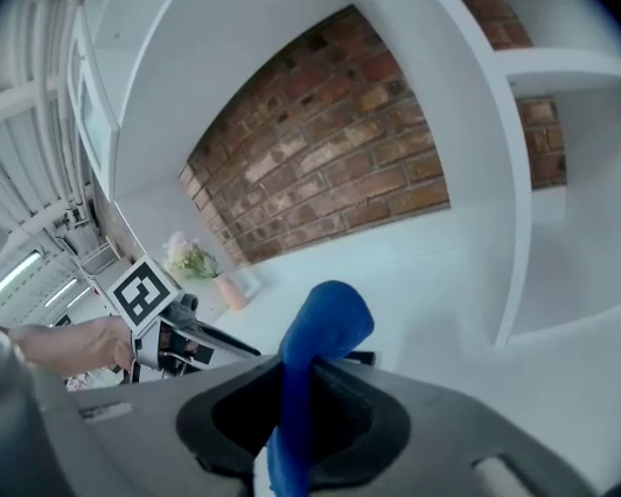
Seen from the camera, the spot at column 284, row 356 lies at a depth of 95mm.
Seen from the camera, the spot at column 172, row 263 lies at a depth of 366mm.
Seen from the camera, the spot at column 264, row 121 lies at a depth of 407mm.
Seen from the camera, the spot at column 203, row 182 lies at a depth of 597mm.
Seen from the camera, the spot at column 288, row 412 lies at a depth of 79mm.
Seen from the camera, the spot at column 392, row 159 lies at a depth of 356mm.
